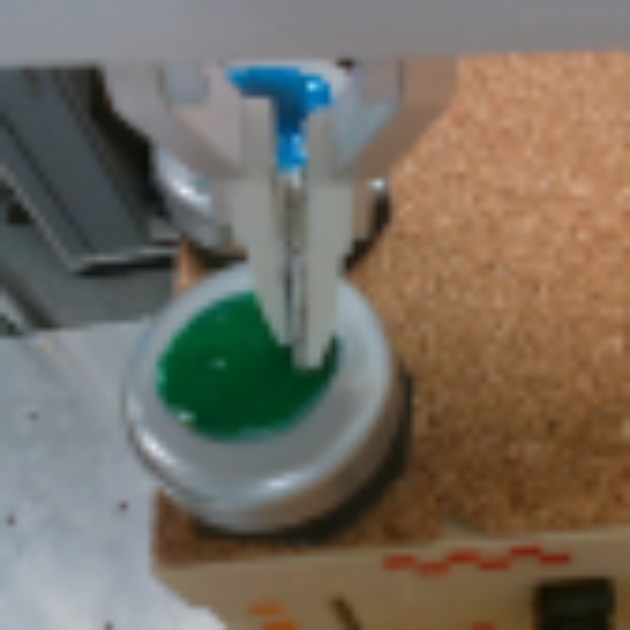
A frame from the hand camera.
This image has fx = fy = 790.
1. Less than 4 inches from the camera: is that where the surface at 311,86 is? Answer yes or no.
No
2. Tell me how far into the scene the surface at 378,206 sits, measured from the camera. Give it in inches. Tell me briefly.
The surface at 378,206 sits 9.6 inches from the camera.
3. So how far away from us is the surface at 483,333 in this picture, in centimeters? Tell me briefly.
The estimated depth of the surface at 483,333 from the camera is 22.2 centimeters.
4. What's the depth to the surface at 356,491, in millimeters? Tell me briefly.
The estimated depth of the surface at 356,491 from the camera is 189 millimeters.
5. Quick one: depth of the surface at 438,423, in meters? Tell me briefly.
The surface at 438,423 sits 0.209 meters from the camera.
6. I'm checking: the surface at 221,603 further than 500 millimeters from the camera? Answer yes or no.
No
